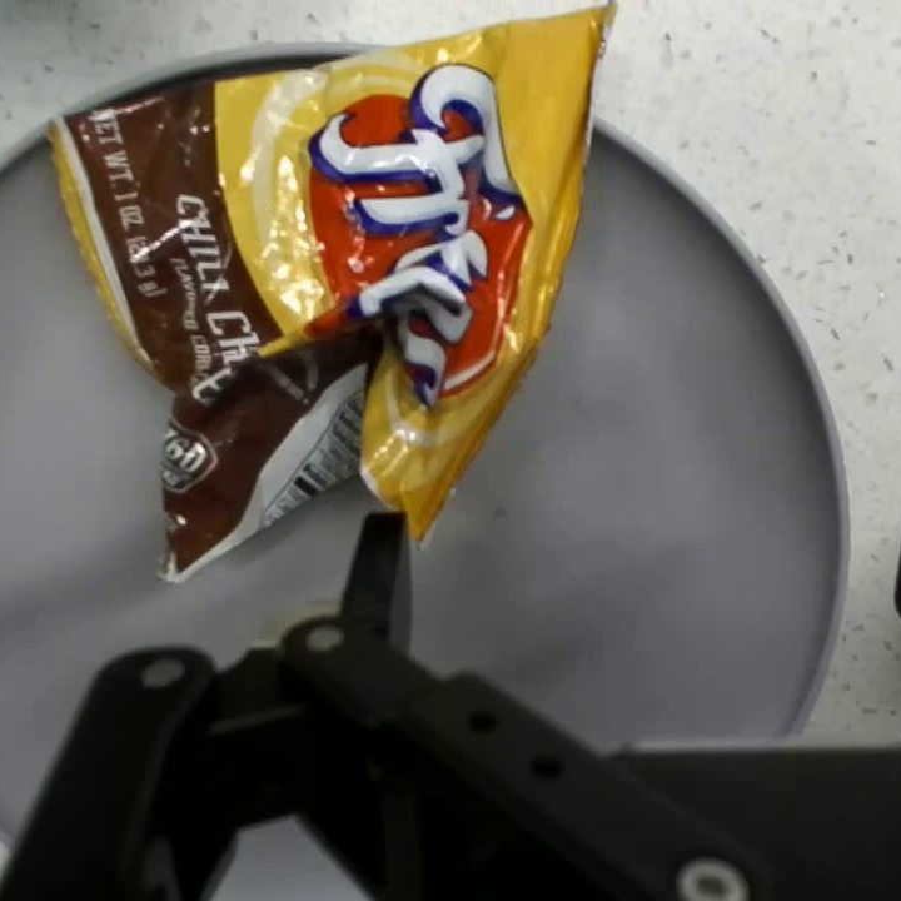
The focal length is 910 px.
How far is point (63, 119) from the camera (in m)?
0.210
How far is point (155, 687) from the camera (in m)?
0.102
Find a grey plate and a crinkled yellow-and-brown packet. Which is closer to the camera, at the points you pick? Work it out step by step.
Grey plate: at (633, 554), depth ≈ 25.5 cm
Crinkled yellow-and-brown packet: at (328, 208), depth ≈ 20.6 cm
Compare the depths: 20.6 < 25.5
Closer to the camera: crinkled yellow-and-brown packet
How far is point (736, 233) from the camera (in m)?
0.235
